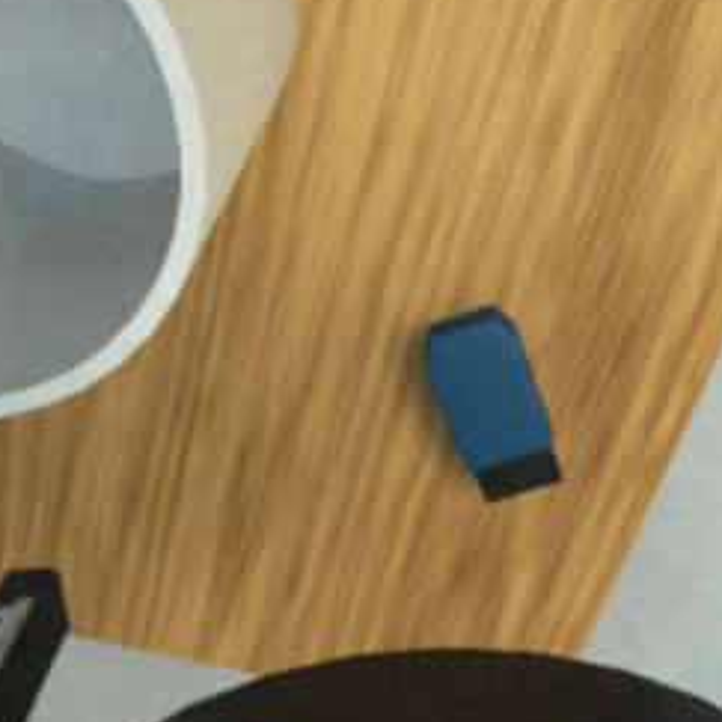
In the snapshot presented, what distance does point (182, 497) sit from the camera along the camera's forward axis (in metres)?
0.289

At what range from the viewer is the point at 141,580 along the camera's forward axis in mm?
301

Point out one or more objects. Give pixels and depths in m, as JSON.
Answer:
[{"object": "plug", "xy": [491, 402], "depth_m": 0.258}]

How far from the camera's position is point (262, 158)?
0.248 metres

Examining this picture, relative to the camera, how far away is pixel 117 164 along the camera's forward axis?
24.7cm

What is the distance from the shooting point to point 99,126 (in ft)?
0.798

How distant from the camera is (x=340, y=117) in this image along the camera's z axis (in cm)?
24.3

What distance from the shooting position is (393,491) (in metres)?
0.284

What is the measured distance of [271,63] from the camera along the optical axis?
0.201 meters
